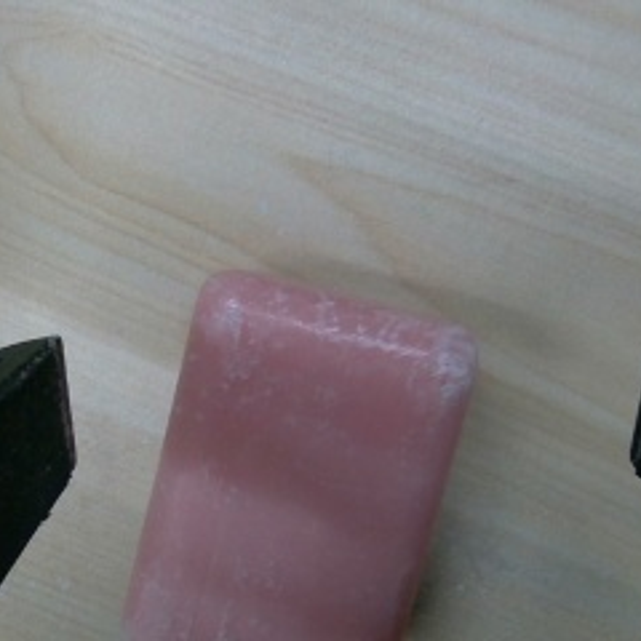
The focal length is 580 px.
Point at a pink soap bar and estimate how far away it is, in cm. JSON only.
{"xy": [324, 391], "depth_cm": 10.7}
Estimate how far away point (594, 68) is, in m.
0.126
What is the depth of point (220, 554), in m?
0.110
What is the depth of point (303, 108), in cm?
13.0
